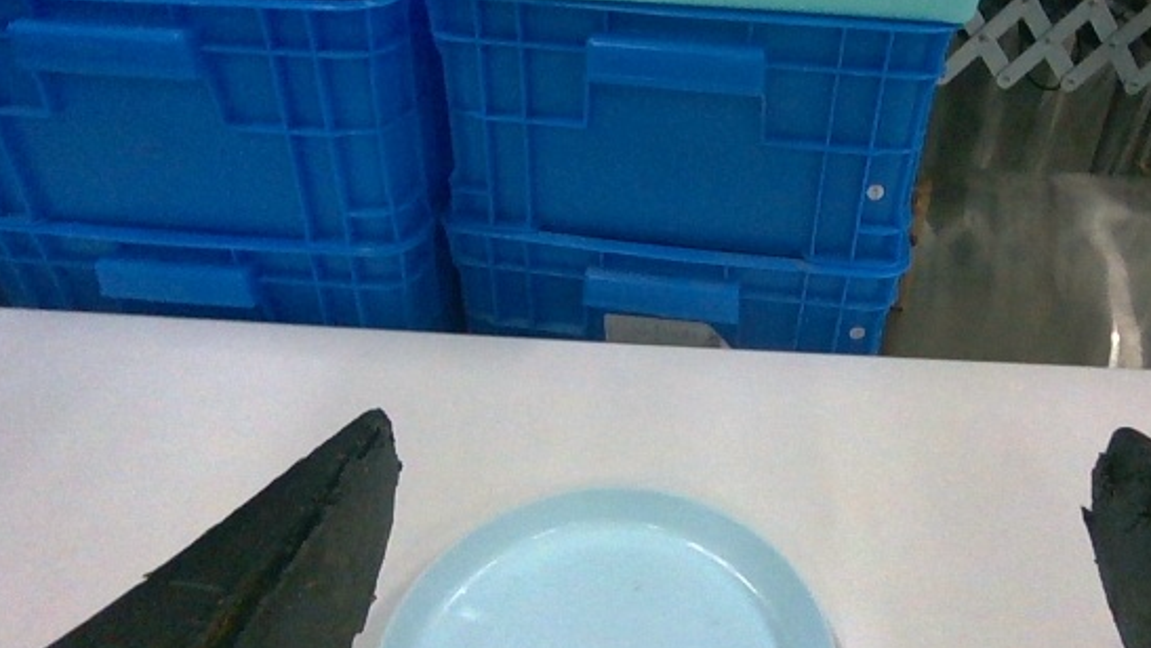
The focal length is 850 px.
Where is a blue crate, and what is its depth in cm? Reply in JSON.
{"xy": [735, 131], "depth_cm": 51.9}
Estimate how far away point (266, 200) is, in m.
0.531
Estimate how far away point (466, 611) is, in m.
0.371
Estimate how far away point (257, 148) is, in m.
0.511
